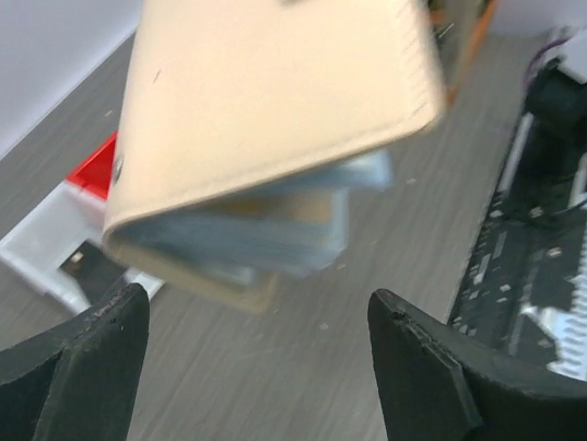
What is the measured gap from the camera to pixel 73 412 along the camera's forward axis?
0.288ft

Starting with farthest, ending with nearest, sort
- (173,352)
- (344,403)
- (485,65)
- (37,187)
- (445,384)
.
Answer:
(485,65) > (37,187) > (173,352) > (344,403) > (445,384)

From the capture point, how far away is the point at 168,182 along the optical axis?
111 mm

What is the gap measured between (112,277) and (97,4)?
551 millimetres

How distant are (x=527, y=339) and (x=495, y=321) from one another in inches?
1.33

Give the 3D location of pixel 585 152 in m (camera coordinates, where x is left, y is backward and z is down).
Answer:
(-0.338, -0.570, -0.078)

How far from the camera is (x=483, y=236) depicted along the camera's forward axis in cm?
57.2

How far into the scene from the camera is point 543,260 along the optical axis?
0.543 metres

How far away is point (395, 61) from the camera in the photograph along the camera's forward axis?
0.315ft

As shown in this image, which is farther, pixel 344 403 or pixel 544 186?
pixel 544 186

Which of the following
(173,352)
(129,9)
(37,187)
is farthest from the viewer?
(129,9)

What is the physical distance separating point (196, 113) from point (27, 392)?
0.232 feet

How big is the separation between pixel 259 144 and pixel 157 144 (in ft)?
0.097

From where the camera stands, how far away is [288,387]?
0.481m

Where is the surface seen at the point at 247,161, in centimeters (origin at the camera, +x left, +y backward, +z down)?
(1.0, -10.3, -1.3)

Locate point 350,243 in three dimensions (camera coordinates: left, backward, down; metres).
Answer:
(-0.068, -0.580, 0.028)

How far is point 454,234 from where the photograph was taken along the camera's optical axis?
22.69 inches

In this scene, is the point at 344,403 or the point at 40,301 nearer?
the point at 344,403

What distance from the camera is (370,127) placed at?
0.094 m

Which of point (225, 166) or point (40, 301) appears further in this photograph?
point (40, 301)

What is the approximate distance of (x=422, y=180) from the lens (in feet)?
2.069

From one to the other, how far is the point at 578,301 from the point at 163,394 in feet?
1.476
